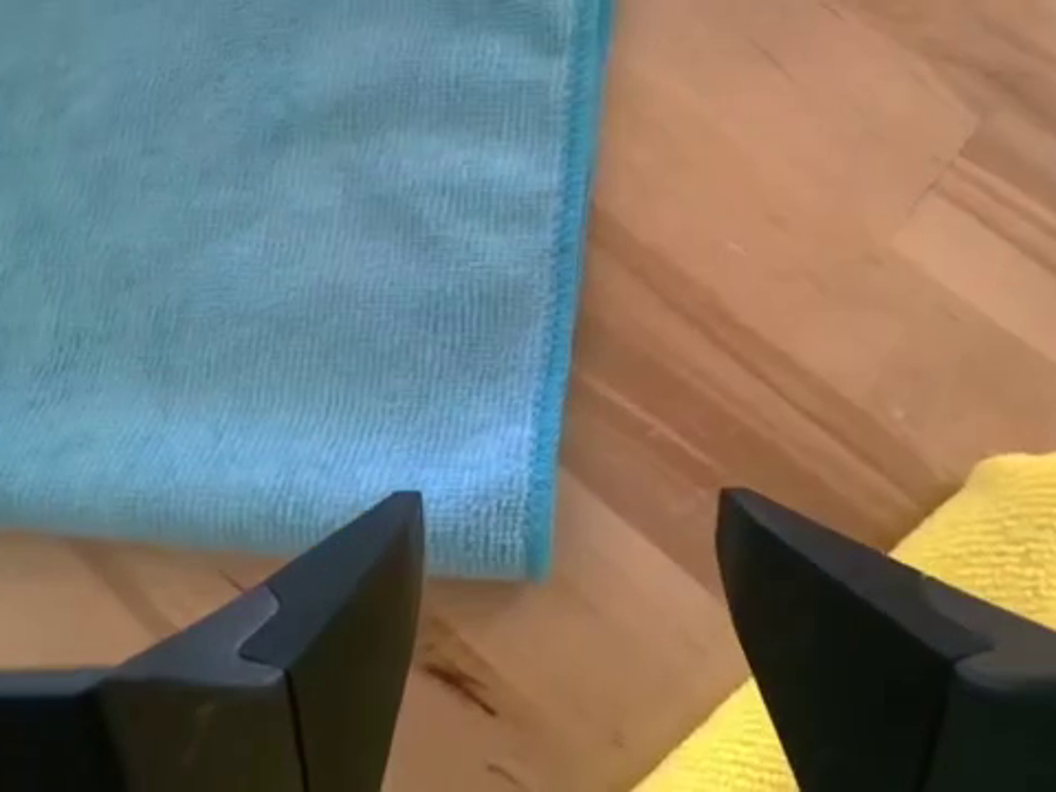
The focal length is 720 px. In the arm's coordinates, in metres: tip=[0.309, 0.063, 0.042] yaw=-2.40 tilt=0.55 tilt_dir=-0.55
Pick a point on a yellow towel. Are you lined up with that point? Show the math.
Yellow towel: at (1048, 540)
Going straight down, the gripper lands at: (595, 521)
Error right in the image ≈ 0.086 m
Error up in the image ≈ -0.003 m
Image right, in the arm's axes = (cos(yaw), sin(yaw)) = (cos(-2.40), sin(-2.40)) = (-0.737, -0.675)
Image up, in the arm's axes = (-sin(yaw), cos(yaw)) = (0.675, -0.737)
Move = error right × image right + error up × image up = 0.086 × (-0.737, -0.675) + (-0.003) × (0.675, -0.737) = (-0.065, -0.056) m
Target = tip + move = (0.309, 0.063) + (-0.065, -0.056) = (0.244, 0.007) m
Distance to move = √((-0.065)² + (-0.056)²) = 0.086 m
Lined up (within 0.02 m)? 0.086 ≥ 0.02, so no
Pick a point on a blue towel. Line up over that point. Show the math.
Blue towel: at (192, 221)
Going straight down, the gripper lands at: (595, 521)
Error right in the image ≈ -0.104 m
Error up in the image ≈ 0.078 m
Image right, in the arm's axes = (cos(yaw), sin(yaw)) = (cos(-2.40), sin(-2.40)) = (-0.737, -0.675)
Image up, in the arm's axes = (-sin(yaw), cos(yaw)) = (0.675, -0.737)
Move = error right × image right + error up × image up = -0.104 × (-0.737, -0.675) + 0.078 × (0.675, -0.737) = (0.129, 0.013) m
Target = tip + move = (0.309, 0.063) + (0.129, 0.013) = (0.438, 0.076) m
Distance to move = √(0.129² + 0.013²) = 0.130 m
Lined up already (within 0.02 m)? 0.130 ≥ 0.02, so no
